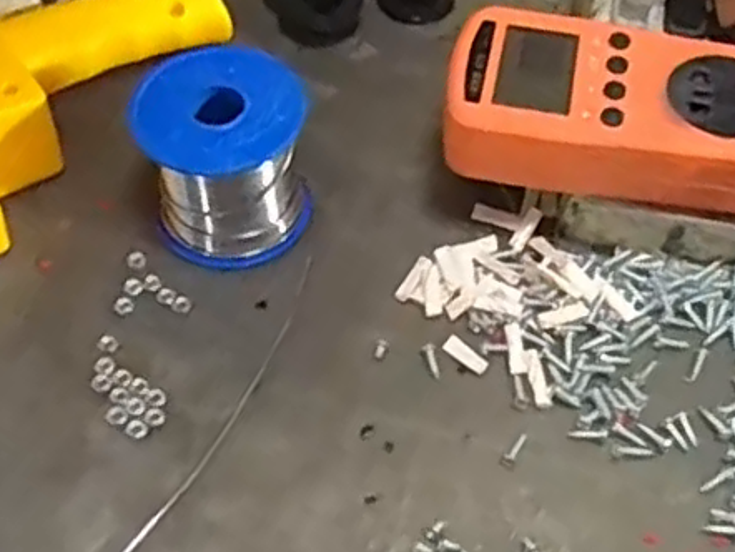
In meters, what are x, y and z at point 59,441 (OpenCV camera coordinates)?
(-0.108, 0.058, 0.332)

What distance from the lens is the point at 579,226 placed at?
37.2 cm

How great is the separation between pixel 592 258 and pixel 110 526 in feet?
0.682

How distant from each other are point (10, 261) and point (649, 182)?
247mm

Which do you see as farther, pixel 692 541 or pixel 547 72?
pixel 547 72

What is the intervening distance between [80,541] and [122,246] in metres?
0.121

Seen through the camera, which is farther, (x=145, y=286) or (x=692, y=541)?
(x=145, y=286)

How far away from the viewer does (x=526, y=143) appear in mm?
343

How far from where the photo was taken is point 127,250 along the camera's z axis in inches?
14.99

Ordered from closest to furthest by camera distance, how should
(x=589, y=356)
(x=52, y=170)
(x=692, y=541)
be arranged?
(x=692, y=541) → (x=589, y=356) → (x=52, y=170)

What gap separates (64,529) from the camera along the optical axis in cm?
31.6

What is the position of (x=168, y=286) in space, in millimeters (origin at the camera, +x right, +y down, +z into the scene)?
(-78, 4, 373)

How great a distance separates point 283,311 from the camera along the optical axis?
368 millimetres

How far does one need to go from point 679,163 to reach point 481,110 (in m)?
0.073

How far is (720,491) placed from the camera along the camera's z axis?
32.8 centimetres

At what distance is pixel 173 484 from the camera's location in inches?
12.86

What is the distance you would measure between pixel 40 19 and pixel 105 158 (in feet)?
0.221

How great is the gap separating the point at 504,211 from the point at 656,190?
6.8 cm

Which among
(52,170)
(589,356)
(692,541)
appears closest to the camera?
(692,541)

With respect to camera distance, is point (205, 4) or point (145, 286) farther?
point (205, 4)

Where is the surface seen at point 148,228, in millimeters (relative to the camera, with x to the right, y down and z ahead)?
(-89, -19, 386)

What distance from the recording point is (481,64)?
35.6cm

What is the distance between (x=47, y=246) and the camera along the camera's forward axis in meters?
0.380
